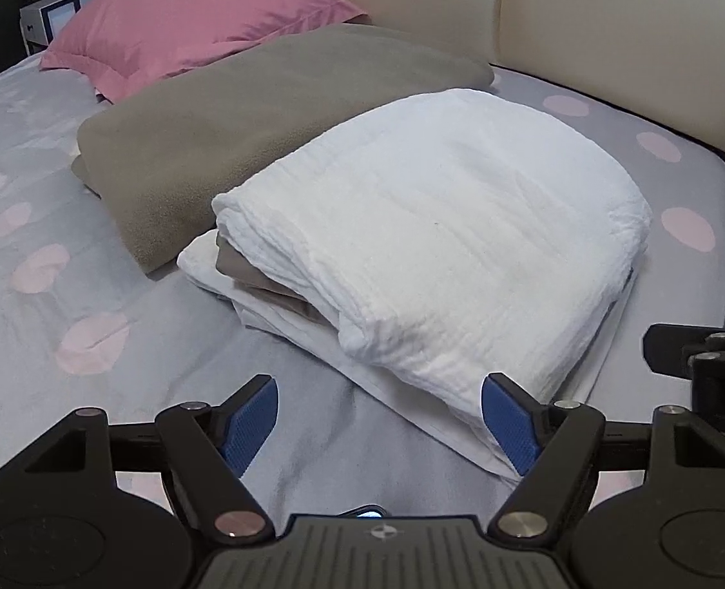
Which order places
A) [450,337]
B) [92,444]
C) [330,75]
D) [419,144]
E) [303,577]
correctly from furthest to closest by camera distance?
[330,75] > [419,144] > [450,337] > [92,444] > [303,577]

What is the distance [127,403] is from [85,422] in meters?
0.263

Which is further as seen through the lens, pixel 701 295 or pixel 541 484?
pixel 701 295

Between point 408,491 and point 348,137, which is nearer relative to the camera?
point 408,491

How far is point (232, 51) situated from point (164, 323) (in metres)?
0.505

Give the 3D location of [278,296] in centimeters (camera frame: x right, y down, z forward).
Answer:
(-5.8, 0.1, 32.9)

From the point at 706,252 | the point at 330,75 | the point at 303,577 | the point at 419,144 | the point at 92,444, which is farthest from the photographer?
the point at 330,75

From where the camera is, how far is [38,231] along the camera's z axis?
46.9 centimetres

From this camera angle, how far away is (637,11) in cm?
54.4

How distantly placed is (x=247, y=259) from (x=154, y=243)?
0.137 meters

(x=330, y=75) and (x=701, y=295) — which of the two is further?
(x=330, y=75)

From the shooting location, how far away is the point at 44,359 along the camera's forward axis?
0.344m

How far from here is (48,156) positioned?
23.78 inches

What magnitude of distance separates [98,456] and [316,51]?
63.1 cm

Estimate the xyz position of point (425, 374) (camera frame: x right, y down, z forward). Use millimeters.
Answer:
(31, 40, 237)

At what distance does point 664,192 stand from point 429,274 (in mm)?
408

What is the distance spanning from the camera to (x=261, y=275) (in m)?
0.316

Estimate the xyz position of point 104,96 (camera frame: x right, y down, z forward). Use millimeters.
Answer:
(-472, -349, 730)

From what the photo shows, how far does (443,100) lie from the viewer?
0.371 m

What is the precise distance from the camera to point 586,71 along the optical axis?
663 millimetres

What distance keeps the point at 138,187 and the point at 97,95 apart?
541 millimetres

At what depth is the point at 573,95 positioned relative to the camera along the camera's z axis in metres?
0.671

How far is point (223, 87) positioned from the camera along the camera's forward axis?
1.691 feet
